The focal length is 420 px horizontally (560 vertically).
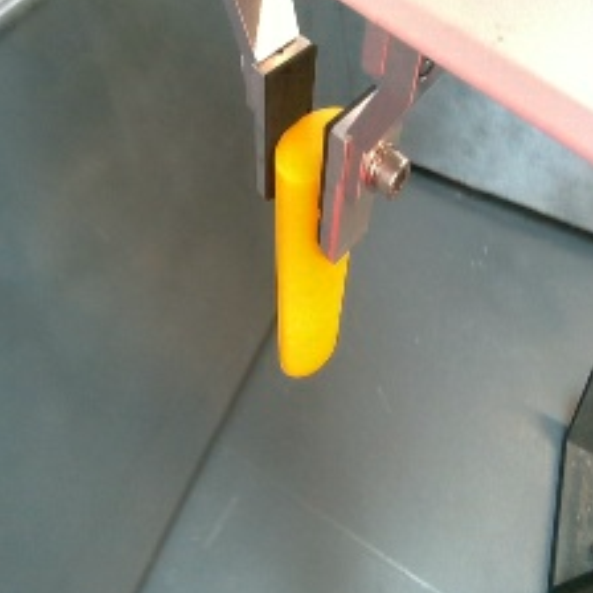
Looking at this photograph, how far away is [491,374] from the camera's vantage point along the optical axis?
302mm

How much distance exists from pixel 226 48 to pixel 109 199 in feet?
0.426

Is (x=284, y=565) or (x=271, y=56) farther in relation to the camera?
(x=284, y=565)

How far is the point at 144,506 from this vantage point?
0.245 m

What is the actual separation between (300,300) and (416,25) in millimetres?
108

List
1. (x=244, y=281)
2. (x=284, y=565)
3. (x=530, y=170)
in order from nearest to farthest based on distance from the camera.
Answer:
(x=284, y=565) < (x=244, y=281) < (x=530, y=170)

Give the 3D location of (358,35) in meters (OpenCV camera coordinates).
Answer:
(0.060, -0.189, 0.397)

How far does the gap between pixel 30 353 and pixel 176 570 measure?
12.8 centimetres

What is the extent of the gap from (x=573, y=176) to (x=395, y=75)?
32.4cm

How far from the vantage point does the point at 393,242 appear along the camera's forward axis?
14.18 inches

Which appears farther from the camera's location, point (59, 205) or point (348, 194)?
point (59, 205)

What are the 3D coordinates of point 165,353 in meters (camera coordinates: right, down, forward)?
(-0.083, 0.027, 0.260)

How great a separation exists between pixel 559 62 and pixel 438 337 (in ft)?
0.887

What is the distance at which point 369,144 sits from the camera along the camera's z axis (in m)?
0.112

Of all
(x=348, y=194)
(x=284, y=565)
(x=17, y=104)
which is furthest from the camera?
(x=284, y=565)

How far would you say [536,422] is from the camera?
0.285 m

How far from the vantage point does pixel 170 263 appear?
26.7 cm

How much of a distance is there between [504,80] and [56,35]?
0.253 meters

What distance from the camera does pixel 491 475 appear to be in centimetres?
27.1

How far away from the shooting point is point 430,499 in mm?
265

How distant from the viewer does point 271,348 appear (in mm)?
317

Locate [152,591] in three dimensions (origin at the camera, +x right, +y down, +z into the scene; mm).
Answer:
(-86, 132, 244)

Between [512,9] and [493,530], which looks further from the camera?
[493,530]
